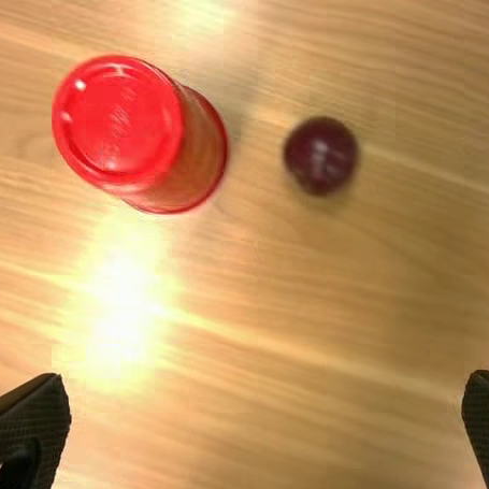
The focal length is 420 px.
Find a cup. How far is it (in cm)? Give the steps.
Pixel: (134, 131)
Opposite edges: (105, 191), (172, 80)
Size in pixels = √((172 − 105)² + (191 − 80)²) = 130 px
True size ≈ 6.2 cm
Distance = focal length × true size / size in pixels = 420 × 6.2 / 130 = 20.0 cm
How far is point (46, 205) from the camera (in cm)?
31.0
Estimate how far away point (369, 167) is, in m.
0.32
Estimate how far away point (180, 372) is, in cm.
33.1
